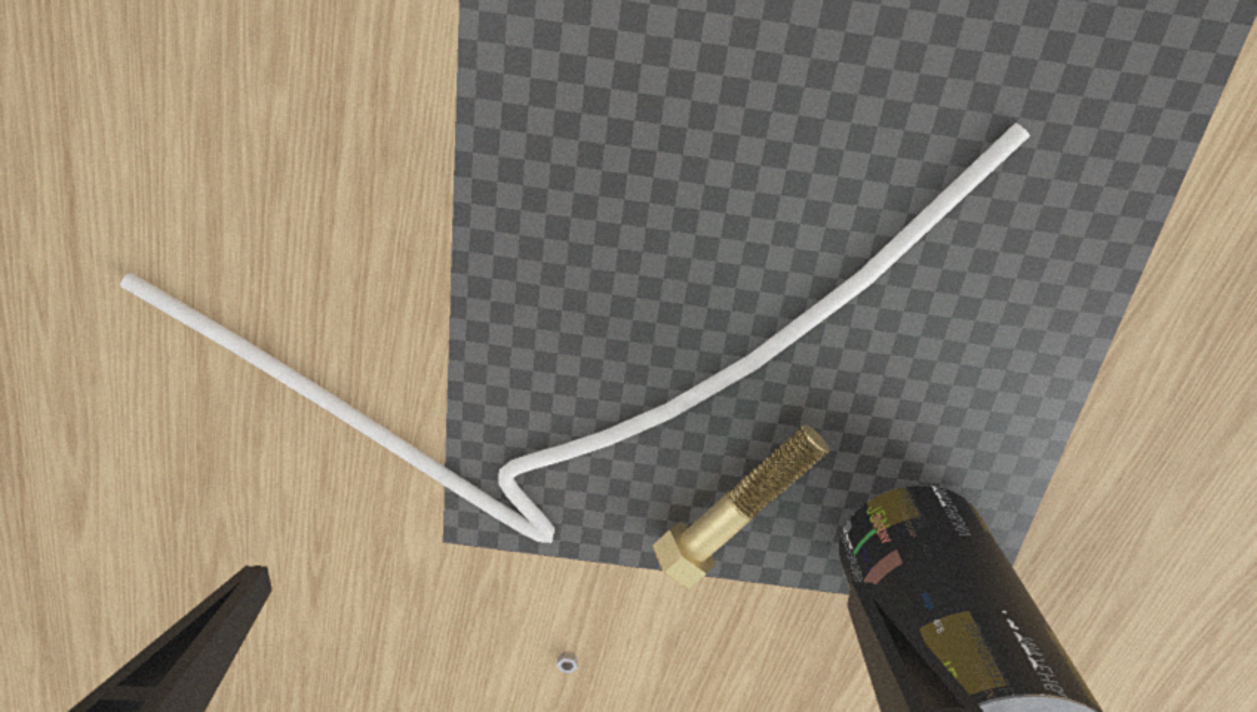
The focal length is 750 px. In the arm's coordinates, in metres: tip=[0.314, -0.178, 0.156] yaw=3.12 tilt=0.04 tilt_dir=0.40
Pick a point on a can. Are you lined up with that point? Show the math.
Can: at (962, 598)
Where the gripper would land: (615, 264)
Offset right in the picture ≈ 0.132 m
Offset up in the picture ≈ -0.096 m
Picture right, in the arm's axes = (cos(yaw), sin(yaw)) = (cos(3.12), sin(3.12)) = (-1.000, 0.022)
Picture up, in the arm's axes = (-sin(yaw), cos(yaw)) = (-0.022, -1.000)
Move = offset right * picture right + offset up * picture up = 0.132 * (-1.000, 0.022) + (-0.096) * (-0.022, -1.000) = (-0.130, 0.099) m
New position = tip + move = (0.314, -0.178) + (-0.130, 0.099) = (0.184, -0.079) m
Distance to move = sqrt((-0.130)^2 + 0.099^2) = 0.163 m
Lined up (within 0.02 m)? 0.163 >= 0.02, so no
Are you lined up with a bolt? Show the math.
Bolt: at (737, 509)
Where the gripper would land: (615, 264)
Offset right in the picture ≈ 0.056 m
Offset up in the picture ≈ -0.102 m
Picture right, in the arm's axes = (cos(yaw), sin(yaw)) = (cos(3.12), sin(3.12)) = (-1.000, 0.022)
Picture up, in the arm's axes = (-sin(yaw), cos(yaw)) = (-0.022, -1.000)
Move = offset right * picture right + offset up * picture up = 0.056 * (-1.000, 0.022) + (-0.102) * (-0.022, -1.000) = (-0.054, 0.103) m
New position = tip + move = (0.314, -0.178) + (-0.054, 0.103) = (0.260, -0.075) m
Distance to move = sqrt((-0.054)^2 + 0.103^2) = 0.116 m
Lined up (within 0.02 m)? 0.116 >= 0.02, so no
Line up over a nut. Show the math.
Nut: at (565, 665)
Where the gripper would land: (615, 264)
Offset right in the picture ≈ -0.021 m
Offset up in the picture ≈ -0.220 m
Picture right, in the arm's axes = (cos(yaw), sin(yaw)) = (cos(3.12), sin(3.12)) = (-1.000, 0.022)
Picture up, in the arm's axes = (-sin(yaw), cos(yaw)) = (-0.022, -1.000)
Move = offset right * picture right + offset up * picture up = -0.021 * (-1.000, 0.022) + (-0.220) * (-0.022, -1.000) = (0.026, 0.220) m
New position = tip + move = (0.314, -0.178) + (0.026, 0.220) = (0.340, 0.042) m
Distance to move = sqrt(0.026^2 + 0.220^2) = 0.222 m
Lined up before the move (within 0.02 m)? 0.222 >= 0.02, so no
